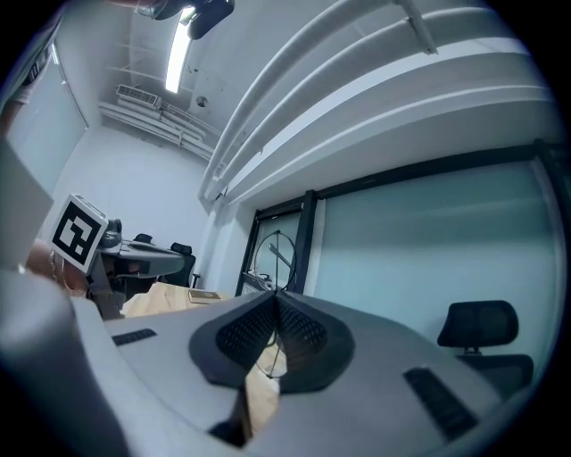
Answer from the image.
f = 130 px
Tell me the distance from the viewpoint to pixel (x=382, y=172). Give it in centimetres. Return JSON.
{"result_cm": 69.5}

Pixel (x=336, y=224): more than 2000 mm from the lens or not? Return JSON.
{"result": false}

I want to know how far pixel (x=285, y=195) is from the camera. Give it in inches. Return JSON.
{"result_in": 51.6}

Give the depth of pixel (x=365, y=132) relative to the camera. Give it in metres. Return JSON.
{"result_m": 0.541}

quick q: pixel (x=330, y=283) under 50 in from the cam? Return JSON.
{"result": true}

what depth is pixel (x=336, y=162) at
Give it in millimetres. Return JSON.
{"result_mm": 731}

